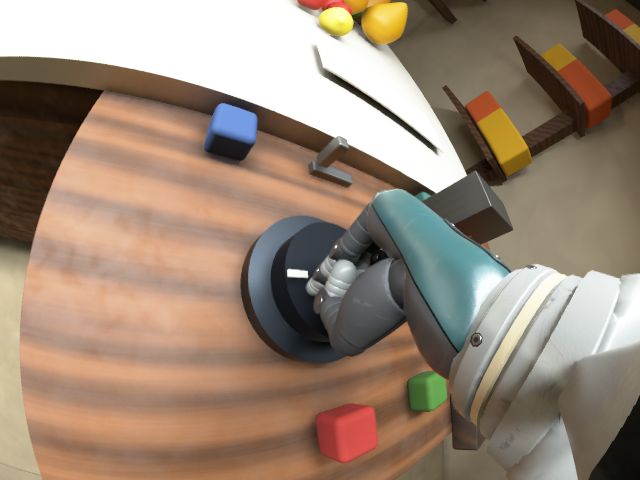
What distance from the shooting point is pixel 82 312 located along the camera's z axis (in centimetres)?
12.1

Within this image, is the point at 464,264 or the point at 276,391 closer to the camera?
the point at 464,264

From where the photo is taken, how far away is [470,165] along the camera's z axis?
5.473ft

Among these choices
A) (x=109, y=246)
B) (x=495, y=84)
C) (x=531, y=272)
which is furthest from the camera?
(x=495, y=84)

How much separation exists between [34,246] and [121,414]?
0.478 ft

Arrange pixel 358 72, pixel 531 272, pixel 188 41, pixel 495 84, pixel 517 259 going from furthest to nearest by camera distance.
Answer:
pixel 495 84 > pixel 517 259 > pixel 358 72 > pixel 188 41 > pixel 531 272

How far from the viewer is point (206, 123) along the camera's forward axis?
0.830 ft

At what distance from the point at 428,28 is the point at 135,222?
337.8 centimetres

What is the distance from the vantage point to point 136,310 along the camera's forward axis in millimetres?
150

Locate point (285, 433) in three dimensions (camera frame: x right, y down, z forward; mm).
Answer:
(-31, 173, 177)

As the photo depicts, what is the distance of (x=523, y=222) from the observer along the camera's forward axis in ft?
4.261

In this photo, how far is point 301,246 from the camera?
0.211m

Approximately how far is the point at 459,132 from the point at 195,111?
2137 millimetres

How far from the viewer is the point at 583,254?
923mm

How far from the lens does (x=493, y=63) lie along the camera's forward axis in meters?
1.441

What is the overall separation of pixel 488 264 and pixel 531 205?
1.817m

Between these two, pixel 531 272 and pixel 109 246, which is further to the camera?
pixel 109 246

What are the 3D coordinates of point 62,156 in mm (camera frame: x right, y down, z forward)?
(-482, -156, 274)

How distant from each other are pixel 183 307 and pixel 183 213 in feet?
0.274

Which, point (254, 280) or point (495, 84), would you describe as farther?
point (495, 84)

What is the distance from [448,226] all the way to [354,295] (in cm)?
5.1

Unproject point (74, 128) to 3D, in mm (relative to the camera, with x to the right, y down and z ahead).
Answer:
(-398, -181, 239)

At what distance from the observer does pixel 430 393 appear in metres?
0.254
